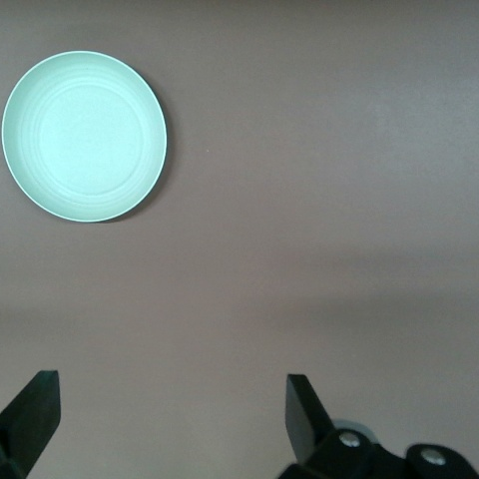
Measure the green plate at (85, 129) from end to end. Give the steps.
Physical span ≈ 22.6 cm
Edges: (84, 51), (84, 221)
Span in the image = 221 − 51 = 170 px
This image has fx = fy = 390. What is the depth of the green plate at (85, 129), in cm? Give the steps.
Distance from the camera = focal length × physical span ÷ span in the image = 390 × 22.6 ÷ 170 = 51.8 cm
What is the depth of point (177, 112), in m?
0.537
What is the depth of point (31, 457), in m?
0.126
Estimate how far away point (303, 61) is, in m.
0.522
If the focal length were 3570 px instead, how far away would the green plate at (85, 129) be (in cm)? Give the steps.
Distance from the camera = focal length × physical span ÷ span in the image = 3570 × 22.6 ÷ 170 = 474.6 cm
